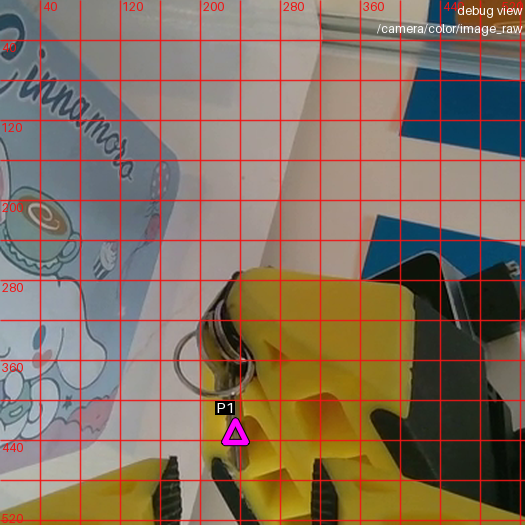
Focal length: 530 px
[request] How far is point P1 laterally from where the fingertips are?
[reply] 0.2 centimetres left.
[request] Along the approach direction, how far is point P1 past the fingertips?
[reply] 1.7 centimetres from the fingertips.
